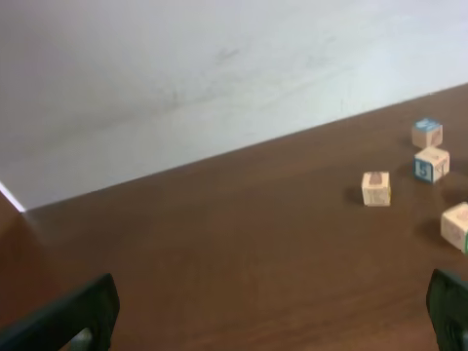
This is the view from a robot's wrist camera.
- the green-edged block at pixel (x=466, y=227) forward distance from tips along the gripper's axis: 174 mm
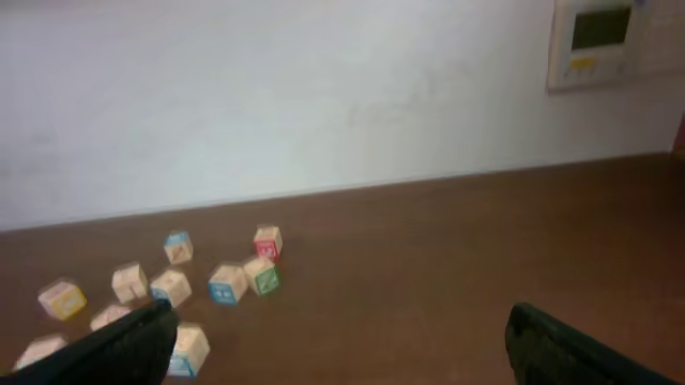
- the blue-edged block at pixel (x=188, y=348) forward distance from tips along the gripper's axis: 158 mm
